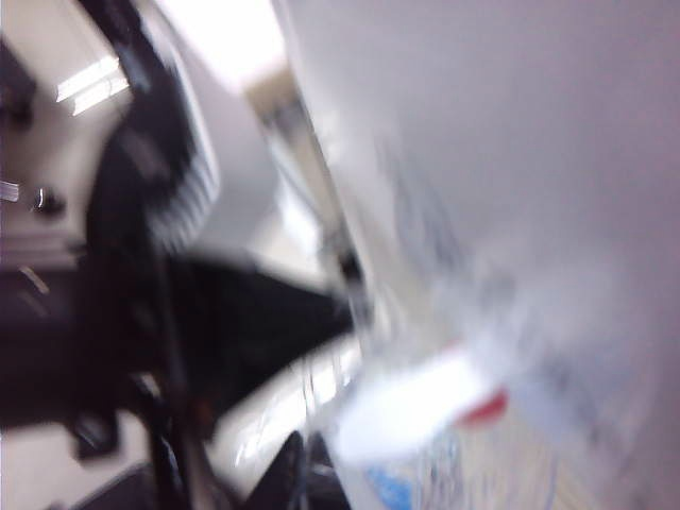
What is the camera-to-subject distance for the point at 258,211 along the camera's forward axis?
0.386 ft

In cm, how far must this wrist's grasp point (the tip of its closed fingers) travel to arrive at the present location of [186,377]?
6.0

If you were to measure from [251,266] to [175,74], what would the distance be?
91mm

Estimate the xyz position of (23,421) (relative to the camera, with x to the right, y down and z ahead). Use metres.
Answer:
(-0.091, 0.047, 0.136)

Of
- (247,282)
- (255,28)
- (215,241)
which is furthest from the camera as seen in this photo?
(255,28)

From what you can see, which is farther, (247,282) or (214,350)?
(247,282)

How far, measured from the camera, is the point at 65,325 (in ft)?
0.45

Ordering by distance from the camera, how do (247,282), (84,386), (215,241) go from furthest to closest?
(247,282)
(84,386)
(215,241)

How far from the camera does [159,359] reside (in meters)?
0.14

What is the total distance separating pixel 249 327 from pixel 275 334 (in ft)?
0.04

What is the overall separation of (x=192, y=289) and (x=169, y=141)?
67 millimetres

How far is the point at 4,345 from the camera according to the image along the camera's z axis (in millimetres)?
130

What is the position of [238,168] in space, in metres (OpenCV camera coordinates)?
(-0.024, -0.019, 0.109)

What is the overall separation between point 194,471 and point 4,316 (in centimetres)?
6.9

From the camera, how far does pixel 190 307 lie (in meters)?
0.15

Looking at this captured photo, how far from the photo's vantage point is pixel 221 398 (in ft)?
0.53

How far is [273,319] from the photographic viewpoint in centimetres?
18.0

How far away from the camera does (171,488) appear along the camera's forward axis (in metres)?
0.14

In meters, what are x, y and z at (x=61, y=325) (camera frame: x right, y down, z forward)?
(-0.081, 0.020, 0.138)

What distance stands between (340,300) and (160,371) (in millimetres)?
82

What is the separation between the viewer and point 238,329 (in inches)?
6.38

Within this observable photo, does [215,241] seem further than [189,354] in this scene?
No

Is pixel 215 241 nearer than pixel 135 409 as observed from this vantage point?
Yes

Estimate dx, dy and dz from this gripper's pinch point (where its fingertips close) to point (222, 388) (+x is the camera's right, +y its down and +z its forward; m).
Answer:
(-0.031, 0.006, 0.061)

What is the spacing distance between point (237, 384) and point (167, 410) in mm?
24
